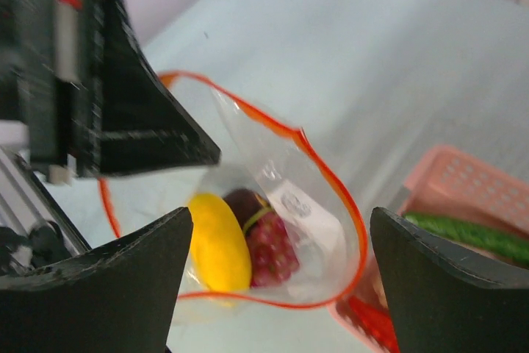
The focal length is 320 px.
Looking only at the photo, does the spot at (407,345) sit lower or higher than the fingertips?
Lower.
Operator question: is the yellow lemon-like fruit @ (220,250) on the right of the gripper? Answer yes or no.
No.
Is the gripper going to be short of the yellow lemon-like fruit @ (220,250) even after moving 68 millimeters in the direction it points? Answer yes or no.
No.
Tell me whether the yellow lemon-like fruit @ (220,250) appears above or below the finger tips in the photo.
Below.
